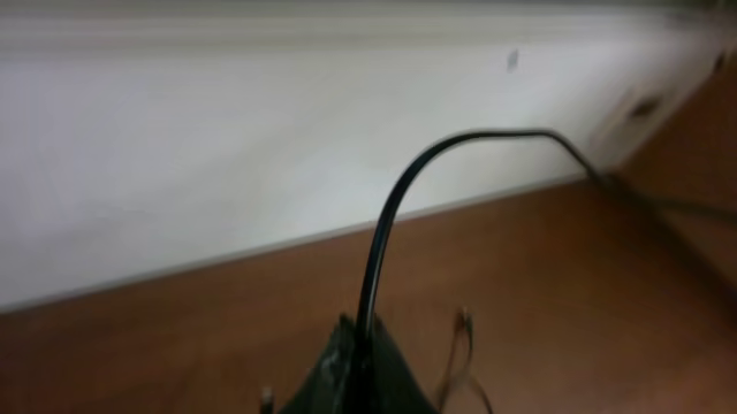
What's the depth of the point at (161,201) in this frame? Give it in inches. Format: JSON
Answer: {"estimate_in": 18.1}
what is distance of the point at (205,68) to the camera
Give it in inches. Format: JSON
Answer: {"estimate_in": 13.8}
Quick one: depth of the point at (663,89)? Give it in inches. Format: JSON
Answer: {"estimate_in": 28.6}
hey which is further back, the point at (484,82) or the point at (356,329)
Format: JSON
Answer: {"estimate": "point at (484,82)"}
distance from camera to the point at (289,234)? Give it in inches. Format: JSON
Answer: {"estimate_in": 24.5}
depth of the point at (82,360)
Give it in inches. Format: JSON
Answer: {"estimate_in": 18.9}
